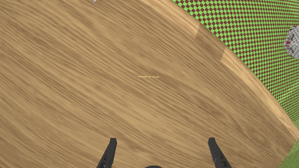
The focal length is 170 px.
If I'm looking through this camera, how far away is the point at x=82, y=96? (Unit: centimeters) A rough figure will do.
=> 43 centimeters.
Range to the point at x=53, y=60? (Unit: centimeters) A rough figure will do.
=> 39 centimeters.
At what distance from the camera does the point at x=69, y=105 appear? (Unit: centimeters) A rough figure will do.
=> 43 centimeters.
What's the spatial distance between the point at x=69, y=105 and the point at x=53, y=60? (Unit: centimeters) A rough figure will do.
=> 13 centimeters.
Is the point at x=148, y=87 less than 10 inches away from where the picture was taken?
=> No.
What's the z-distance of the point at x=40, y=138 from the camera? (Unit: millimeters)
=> 436 millimeters.
